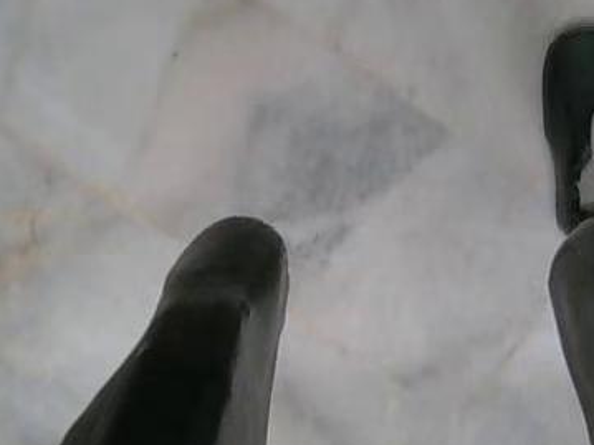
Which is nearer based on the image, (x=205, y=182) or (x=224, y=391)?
(x=224, y=391)

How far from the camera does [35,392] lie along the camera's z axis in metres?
0.749

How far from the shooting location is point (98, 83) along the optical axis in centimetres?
64.1

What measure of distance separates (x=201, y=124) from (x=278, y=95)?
0.079 metres

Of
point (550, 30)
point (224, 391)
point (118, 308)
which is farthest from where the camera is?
point (118, 308)

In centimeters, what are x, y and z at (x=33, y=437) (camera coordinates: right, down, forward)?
(-28.8, 23.9, 76.7)

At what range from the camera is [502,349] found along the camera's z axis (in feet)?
2.001

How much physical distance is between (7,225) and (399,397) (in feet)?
1.407

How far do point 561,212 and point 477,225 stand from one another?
0.074 m

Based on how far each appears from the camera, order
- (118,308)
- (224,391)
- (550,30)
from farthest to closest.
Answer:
1. (118,308)
2. (550,30)
3. (224,391)

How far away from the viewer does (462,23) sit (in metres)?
0.551

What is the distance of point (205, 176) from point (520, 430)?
390 millimetres

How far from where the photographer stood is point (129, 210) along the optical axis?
66.4cm

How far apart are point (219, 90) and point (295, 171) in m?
0.100

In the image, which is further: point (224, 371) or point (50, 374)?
point (50, 374)

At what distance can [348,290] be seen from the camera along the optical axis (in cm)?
62.6

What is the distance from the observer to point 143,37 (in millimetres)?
619

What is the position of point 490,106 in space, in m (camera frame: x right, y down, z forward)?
(0.168, -0.100, 0.561)

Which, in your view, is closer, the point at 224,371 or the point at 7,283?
the point at 224,371

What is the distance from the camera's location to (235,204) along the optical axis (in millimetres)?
632

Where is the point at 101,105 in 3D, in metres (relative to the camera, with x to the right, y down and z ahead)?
(-0.179, -0.109, 0.645)

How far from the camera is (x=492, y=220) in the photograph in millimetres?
580

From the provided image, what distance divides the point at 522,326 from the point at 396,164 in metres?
0.192
